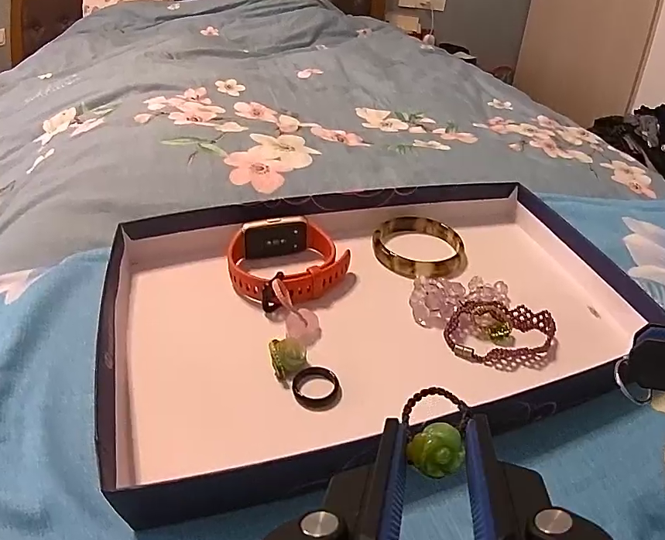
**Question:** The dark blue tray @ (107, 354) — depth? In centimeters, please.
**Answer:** 20.1 cm

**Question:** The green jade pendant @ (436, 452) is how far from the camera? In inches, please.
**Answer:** 4.5 in

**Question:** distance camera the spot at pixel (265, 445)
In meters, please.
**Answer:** 0.195 m

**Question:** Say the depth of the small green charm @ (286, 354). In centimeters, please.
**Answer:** 22.5 cm

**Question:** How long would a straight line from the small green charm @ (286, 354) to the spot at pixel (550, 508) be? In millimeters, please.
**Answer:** 164 mm

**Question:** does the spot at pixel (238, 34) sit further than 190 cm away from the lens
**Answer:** no

